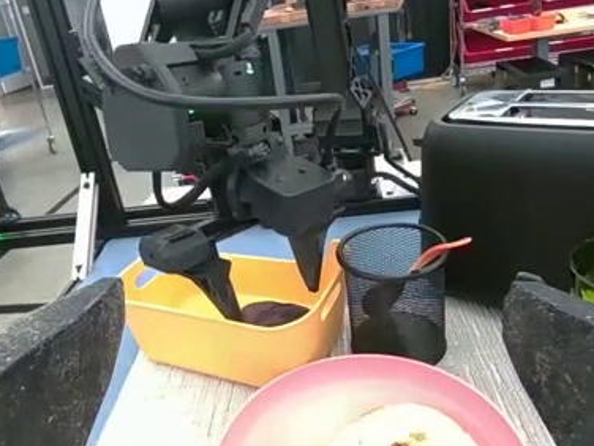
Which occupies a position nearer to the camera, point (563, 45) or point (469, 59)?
point (563, 45)

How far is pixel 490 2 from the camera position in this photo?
142.69 inches

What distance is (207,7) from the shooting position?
0.347 meters

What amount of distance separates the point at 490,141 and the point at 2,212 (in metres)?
0.716

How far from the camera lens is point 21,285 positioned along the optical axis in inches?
94.49

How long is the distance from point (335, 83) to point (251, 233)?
0.226m

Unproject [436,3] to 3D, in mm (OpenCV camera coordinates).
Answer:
(989, -1557, 3634)

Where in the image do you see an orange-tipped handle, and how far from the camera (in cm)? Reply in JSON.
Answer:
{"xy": [438, 249], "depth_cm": 34.7}

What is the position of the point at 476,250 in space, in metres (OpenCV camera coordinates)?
(0.157, 0.024, 0.461)

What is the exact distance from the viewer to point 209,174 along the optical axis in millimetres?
369

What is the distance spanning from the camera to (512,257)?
441mm

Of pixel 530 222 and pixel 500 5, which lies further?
pixel 500 5

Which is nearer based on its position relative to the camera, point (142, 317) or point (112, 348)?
point (112, 348)

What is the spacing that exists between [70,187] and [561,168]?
337.2 cm

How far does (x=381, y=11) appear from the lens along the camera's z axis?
8.505ft

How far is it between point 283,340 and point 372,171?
14.43 inches

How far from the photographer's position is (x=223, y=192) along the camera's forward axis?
384 mm

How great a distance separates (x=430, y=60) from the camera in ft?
12.373
